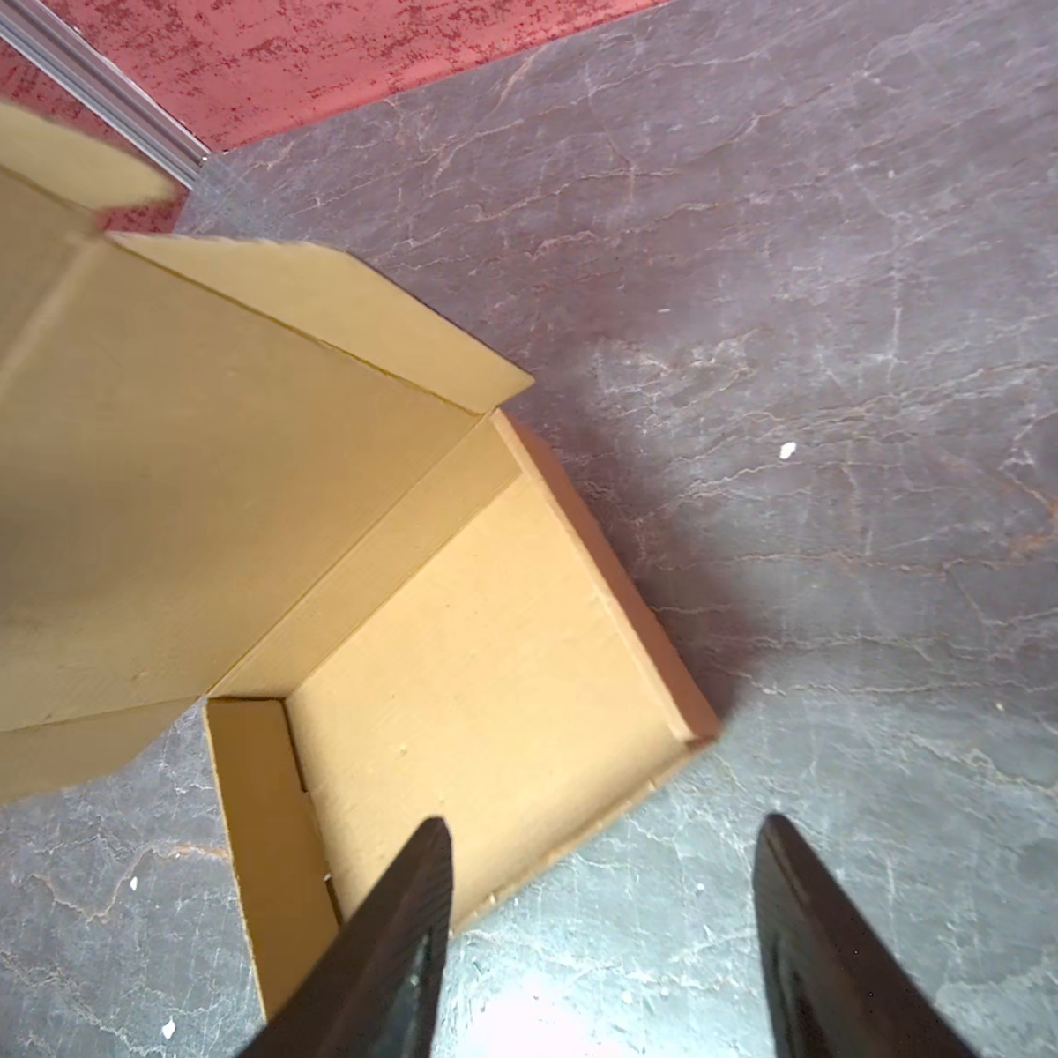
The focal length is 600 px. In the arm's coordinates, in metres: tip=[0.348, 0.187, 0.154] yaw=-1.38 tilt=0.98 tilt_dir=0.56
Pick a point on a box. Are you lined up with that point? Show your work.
Box: at (242, 494)
Spot straight below the gripper: (777, 817)
Offset right in the image ~ -0.130 m
Offset up in the image ~ 0.092 m
Image right, in the arm's axes = (cos(yaw), sin(yaw)) = (cos(-1.38), sin(-1.38)) = (0.190, -0.982)
Image up, in the arm's axes = (-sin(yaw), cos(yaw)) = (0.982, 0.190)
Move = offset right * image right + offset up * image up = -0.130 * (0.190, -0.982) + 0.092 * (0.982, 0.190) = (0.066, 0.145) m
Target = tip + move = (0.348, 0.187) + (0.066, 0.145) = (0.414, 0.332) m
Distance to move = sqrt(0.066**2 + 0.145**2) = 0.159 m
Lined up (within 0.02 m)? 0.159 >= 0.02, so no
